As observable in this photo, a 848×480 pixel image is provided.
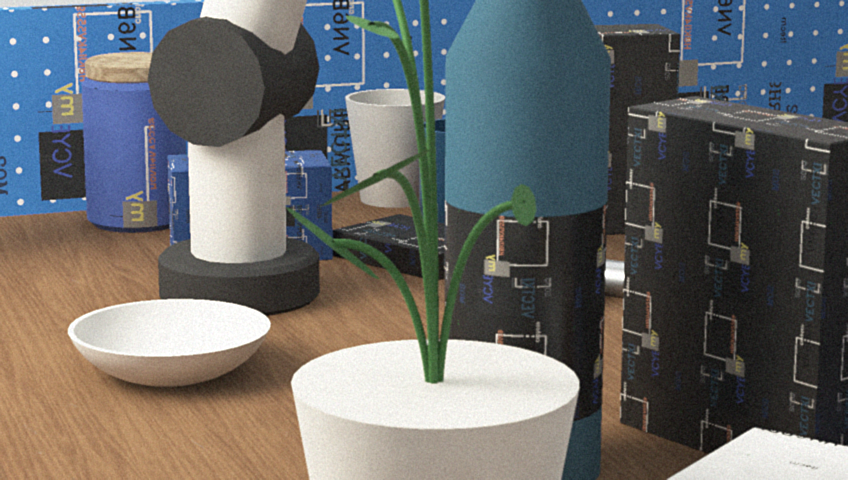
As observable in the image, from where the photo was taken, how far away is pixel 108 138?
5.341ft

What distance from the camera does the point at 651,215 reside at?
113.7cm

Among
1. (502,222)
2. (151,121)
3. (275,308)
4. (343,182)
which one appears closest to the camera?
(502,222)

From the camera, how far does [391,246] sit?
152.6 cm

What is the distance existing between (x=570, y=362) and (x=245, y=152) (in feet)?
1.37

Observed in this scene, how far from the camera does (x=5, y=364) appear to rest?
4.248ft

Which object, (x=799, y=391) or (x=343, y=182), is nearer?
(x=799, y=391)

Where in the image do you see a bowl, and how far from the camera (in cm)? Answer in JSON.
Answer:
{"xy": [169, 336], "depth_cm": 132.0}

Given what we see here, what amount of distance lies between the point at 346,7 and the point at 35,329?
1.922ft

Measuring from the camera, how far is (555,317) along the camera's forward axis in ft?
3.43

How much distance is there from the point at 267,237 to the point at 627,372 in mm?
349

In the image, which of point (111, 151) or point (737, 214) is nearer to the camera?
point (737, 214)

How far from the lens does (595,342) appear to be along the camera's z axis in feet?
3.50

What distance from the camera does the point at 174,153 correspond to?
164.8 cm

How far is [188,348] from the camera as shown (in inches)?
51.66

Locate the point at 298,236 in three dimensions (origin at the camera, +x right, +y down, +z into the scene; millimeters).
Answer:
(-99, -3, 1553)

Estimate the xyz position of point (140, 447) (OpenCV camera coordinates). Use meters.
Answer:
(-0.164, 0.120, 1.141)

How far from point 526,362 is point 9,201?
0.97m

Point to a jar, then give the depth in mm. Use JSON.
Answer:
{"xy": [125, 146], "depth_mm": 1626}
